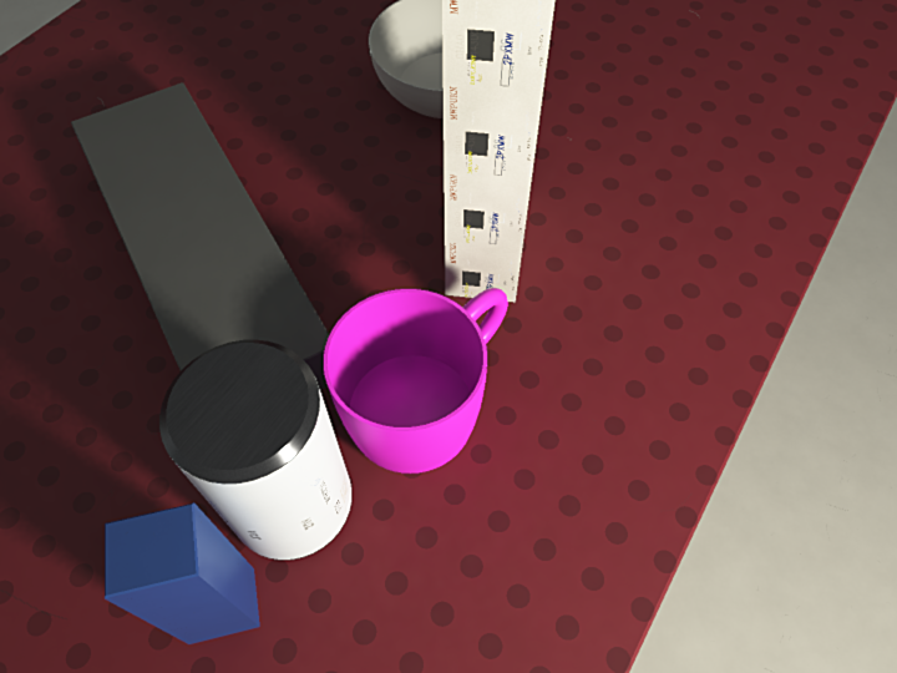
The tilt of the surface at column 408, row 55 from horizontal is 47°.
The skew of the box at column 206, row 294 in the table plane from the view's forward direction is 30°.
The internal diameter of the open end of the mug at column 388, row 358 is 3 in.
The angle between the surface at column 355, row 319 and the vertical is 1°.
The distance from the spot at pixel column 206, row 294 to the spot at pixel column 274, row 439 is 7 in.
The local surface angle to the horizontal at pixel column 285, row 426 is 0°.
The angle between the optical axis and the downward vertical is 31°.
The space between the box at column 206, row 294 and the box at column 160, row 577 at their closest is 3 in.
